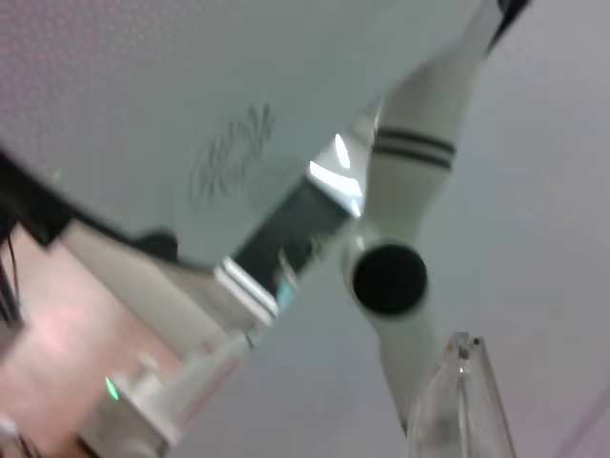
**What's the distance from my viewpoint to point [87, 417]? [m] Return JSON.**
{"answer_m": 1.948}

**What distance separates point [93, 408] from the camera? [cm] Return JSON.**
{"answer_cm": 194.7}

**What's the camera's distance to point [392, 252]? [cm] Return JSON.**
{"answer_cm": 44.2}

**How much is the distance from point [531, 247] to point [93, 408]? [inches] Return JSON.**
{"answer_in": 65.8}

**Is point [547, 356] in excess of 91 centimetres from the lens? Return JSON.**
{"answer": false}

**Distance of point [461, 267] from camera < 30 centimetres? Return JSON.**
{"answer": false}

